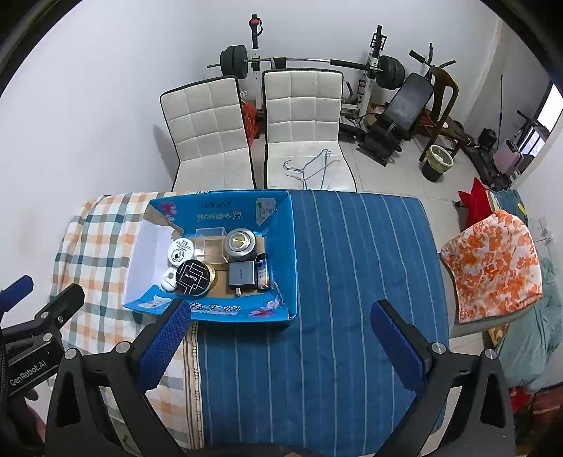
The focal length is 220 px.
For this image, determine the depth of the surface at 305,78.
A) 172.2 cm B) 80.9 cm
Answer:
B
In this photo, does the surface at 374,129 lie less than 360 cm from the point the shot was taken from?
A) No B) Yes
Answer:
B
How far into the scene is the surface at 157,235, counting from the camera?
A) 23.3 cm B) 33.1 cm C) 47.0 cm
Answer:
C
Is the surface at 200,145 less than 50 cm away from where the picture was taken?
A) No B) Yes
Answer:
A
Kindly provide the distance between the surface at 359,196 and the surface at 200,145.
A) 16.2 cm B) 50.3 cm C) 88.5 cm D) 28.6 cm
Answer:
C
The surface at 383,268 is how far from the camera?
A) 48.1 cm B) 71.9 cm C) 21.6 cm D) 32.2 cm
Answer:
A
